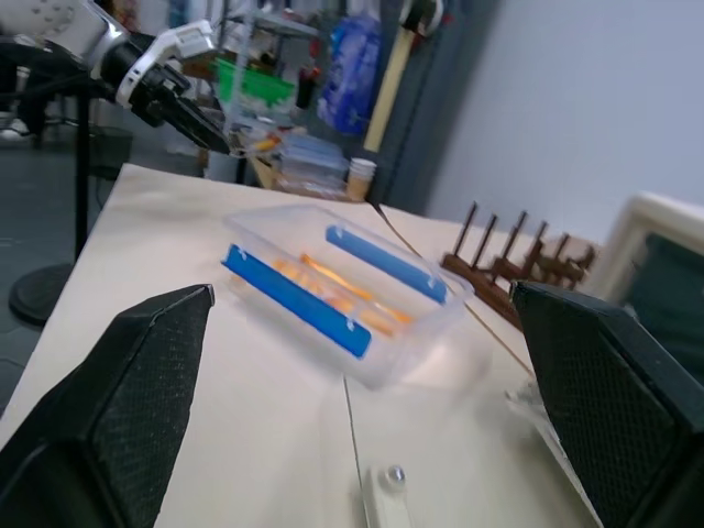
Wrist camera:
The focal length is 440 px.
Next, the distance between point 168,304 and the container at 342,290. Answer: The direct distance between point 168,304 and the container at 342,290 works out to 25.9 centimetres.
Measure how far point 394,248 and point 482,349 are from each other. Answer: The real-world distance between point 394,248 and point 482,349 is approximately 12.8 centimetres.
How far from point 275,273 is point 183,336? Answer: The distance of point 183,336 from point 275,273 is about 23.8 centimetres.
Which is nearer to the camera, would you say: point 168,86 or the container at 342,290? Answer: Of point 168,86 and the container at 342,290, the camera is closer to the container at 342,290.
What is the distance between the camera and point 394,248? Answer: In this image, the depth of point 394,248 is roughly 41.5 centimetres.
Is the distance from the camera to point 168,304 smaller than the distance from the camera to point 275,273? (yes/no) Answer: yes
